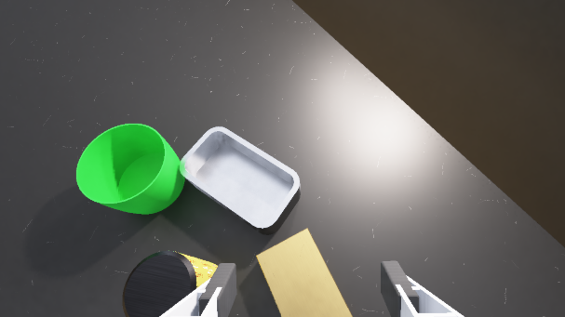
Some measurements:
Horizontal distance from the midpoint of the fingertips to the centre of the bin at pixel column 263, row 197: 162 mm
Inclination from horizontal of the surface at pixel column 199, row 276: 89 deg
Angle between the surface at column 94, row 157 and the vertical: 1 deg
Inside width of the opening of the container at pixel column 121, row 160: 104 mm
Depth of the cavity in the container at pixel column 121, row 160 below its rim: 77 mm
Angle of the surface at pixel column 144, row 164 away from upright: 90 deg
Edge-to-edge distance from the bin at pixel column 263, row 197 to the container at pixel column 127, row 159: 5 mm
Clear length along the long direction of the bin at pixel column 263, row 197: 142 mm
